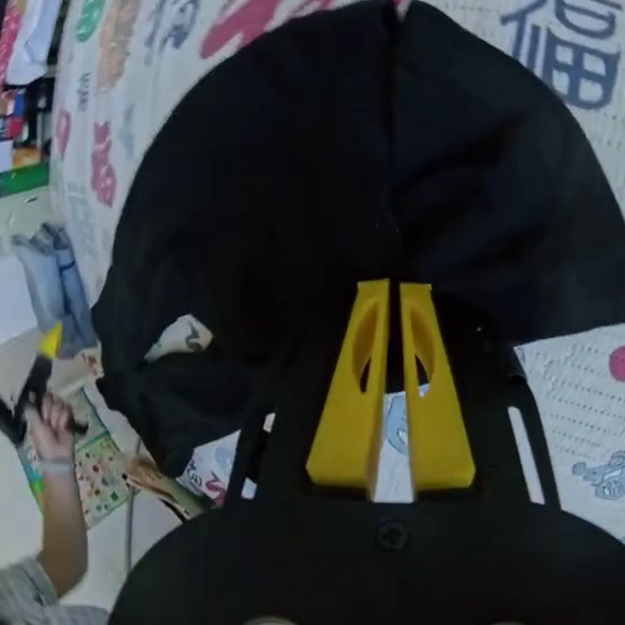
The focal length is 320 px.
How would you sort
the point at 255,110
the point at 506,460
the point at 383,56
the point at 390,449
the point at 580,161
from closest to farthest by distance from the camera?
the point at 506,460, the point at 580,161, the point at 383,56, the point at 255,110, the point at 390,449

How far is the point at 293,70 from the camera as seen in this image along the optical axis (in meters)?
0.14

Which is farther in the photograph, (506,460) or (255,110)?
(255,110)

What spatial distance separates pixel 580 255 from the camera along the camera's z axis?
100 mm

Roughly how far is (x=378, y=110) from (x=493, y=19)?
0.222 ft

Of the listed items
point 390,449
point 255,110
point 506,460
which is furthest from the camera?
point 390,449

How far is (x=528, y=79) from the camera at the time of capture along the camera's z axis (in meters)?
0.09

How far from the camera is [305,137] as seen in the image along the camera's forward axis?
157 millimetres

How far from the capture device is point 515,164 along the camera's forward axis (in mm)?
102

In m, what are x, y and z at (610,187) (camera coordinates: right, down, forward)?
(0.116, -0.051, 0.082)

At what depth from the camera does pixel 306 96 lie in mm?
147

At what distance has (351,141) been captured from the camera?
0.468ft

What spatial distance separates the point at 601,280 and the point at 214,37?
0.921 ft

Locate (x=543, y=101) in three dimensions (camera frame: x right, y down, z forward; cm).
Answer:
(8.7, -8.6, 8.6)

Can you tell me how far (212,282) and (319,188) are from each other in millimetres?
118

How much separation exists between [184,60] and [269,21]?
97 millimetres

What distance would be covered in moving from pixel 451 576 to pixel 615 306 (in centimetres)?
13.5

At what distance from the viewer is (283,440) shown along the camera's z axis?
0.07 metres

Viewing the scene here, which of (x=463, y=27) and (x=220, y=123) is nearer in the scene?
(x=463, y=27)

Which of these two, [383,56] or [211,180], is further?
[211,180]

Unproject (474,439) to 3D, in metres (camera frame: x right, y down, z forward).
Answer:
(0.034, 0.029, 0.061)

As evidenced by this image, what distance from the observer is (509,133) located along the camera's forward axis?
0.10m

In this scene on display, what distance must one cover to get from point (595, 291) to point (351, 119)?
0.465 feet
